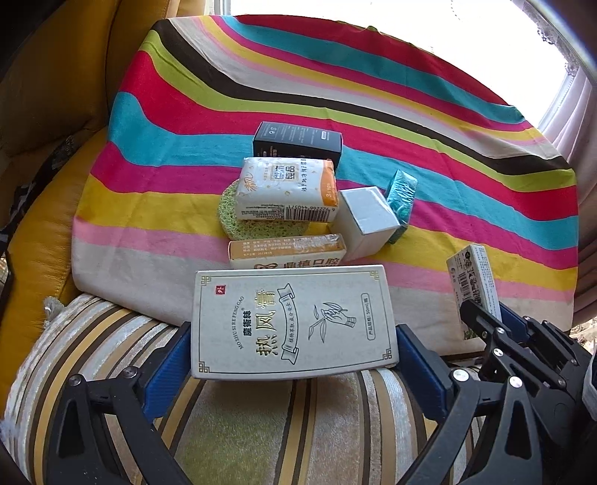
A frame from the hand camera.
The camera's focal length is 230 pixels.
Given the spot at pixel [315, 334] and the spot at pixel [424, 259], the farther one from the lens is the spot at pixel [424, 259].
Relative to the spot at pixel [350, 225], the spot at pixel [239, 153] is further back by 3.1 in.
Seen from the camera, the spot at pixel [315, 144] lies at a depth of 7.6 in.
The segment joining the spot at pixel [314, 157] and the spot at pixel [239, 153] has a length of 3.6 in.
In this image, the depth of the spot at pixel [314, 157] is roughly 7.8 in.
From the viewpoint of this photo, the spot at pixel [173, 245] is 7.0 in away.
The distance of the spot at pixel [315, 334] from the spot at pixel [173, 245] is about 5.8 in.
